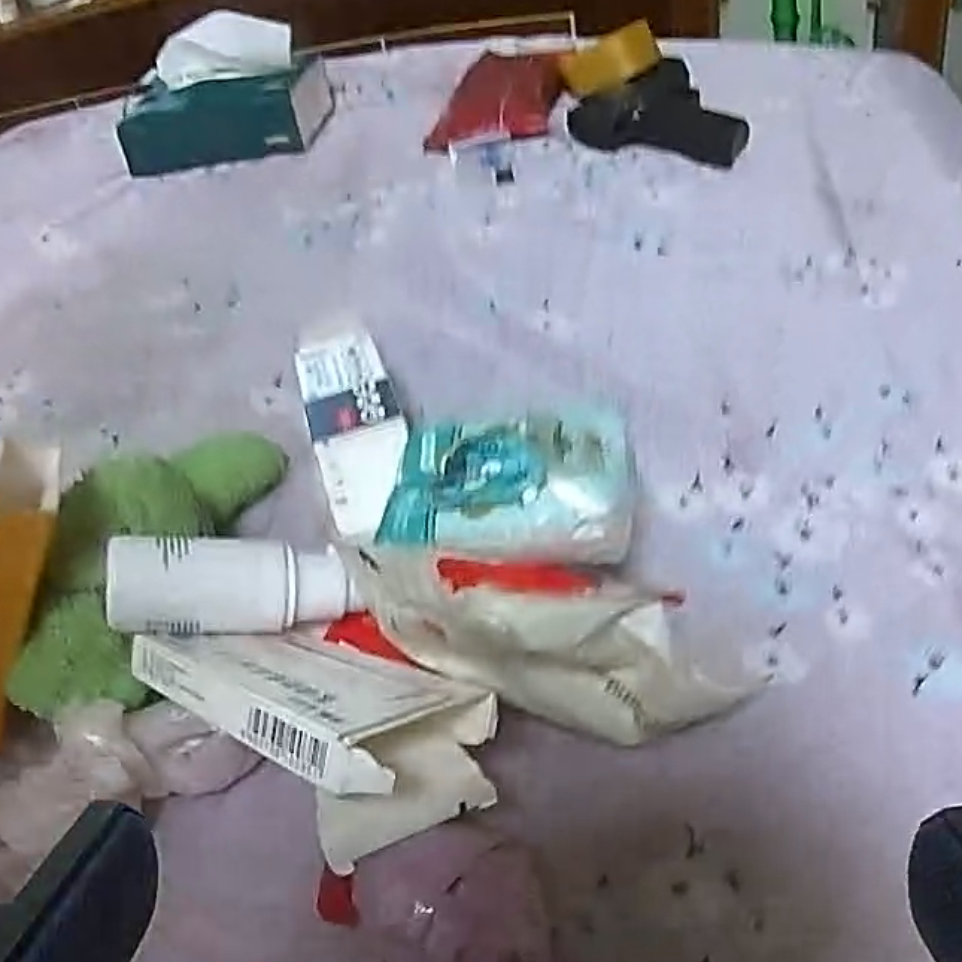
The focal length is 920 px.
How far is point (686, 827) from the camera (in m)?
0.25
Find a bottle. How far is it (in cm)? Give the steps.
Pixel: (181, 586)
Endpoints: (231, 630), (233, 538)
Size in pixels = √((233 - 231)² + (630 - 538)²) = 92 px
True size ≈ 2.9 cm
Distance = focal length × true size / size in pixels = 920 × 2.9 / 92 = 29.0 cm
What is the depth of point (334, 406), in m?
0.34
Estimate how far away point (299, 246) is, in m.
0.50
